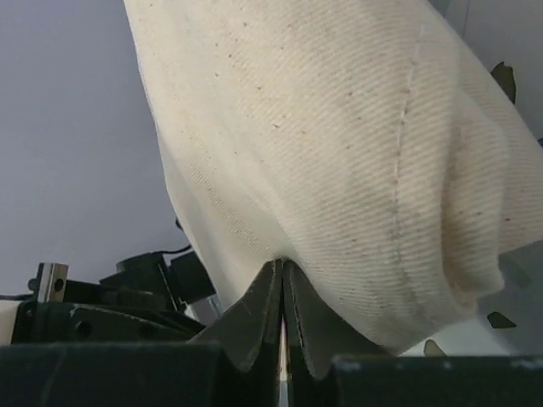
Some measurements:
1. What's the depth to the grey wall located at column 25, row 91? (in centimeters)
It's about 62.6 cm away.
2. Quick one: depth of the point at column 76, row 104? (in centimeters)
Its depth is about 66.3 cm.
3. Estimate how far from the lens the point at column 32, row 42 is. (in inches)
I'd estimate 23.5 in.
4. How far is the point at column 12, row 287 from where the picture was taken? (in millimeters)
782 mm from the camera.
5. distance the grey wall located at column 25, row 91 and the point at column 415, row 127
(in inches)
Around 26.7 in.
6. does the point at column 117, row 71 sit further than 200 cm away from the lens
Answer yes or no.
no
